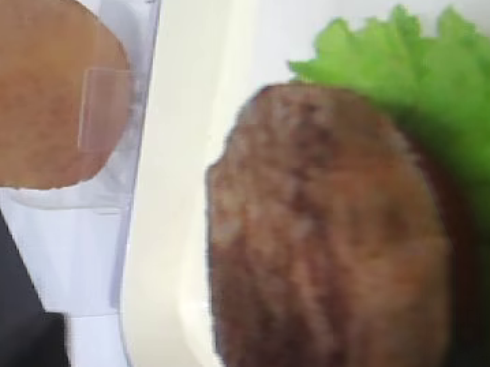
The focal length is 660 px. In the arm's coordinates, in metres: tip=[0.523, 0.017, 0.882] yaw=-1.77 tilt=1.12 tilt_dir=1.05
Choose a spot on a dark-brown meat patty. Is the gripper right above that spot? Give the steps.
Dark-brown meat patty: at (335, 317)
Going straight down, the gripper lands at: (256, 347)
Error right in the image: about 0.019 m
Error up in the image: about 0.010 m
Image right, in the arm's axes = (cos(yaw), sin(yaw)) = (cos(-1.77), sin(-1.77)) = (-0.198, -0.980)
Image up, in the arm's axes = (-sin(yaw), cos(yaw)) = (0.980, -0.198)
Move = error right * image right + error up * image up = 0.019 * (-0.198, -0.980) + 0.010 * (0.980, -0.198) = (0.006, -0.021) m
Goal = tip + move = (0.523, 0.017) + (0.006, -0.021) = (0.529, -0.004) m
Distance to move = sqrt(0.006^2 + (-0.021)^2) = 0.022 m
Lined up (within 0.02 m)? 0.022 >= 0.02, so no
